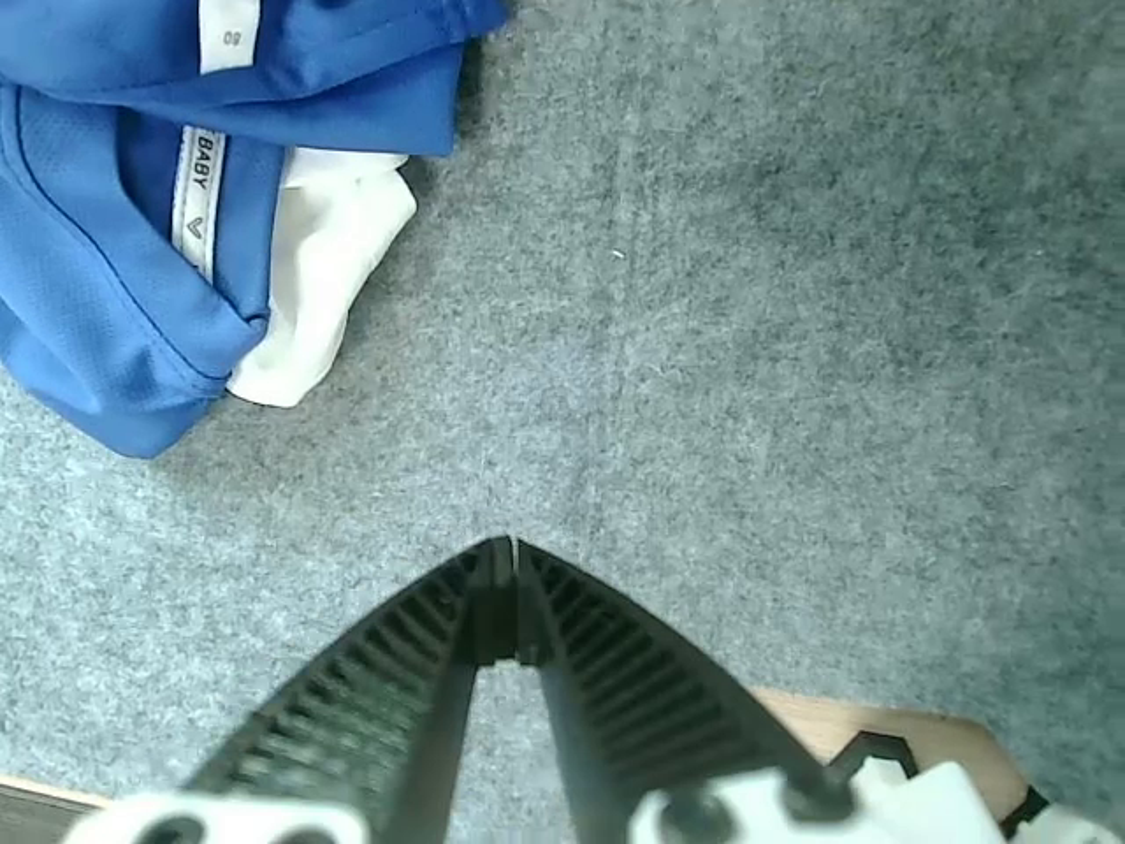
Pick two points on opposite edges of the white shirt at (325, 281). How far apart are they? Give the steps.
True size ~ 7.6 cm
Edge pixels: (291, 406), (361, 154)
Apparent size = sqrt((361 - 291)**2 + (406 - 154)**2) = 262 px
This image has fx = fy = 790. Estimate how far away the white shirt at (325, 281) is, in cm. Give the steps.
Distance = focal length * true size / apparent size = 790 * 7.6 / 262 = 22.9 cm
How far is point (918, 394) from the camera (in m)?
0.23
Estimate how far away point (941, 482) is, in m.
0.23
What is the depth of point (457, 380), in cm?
24.7
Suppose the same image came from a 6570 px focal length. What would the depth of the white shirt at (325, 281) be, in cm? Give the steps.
Distance = focal length * true size / apparent size = 6570 * 7.6 / 262 = 190.6 cm
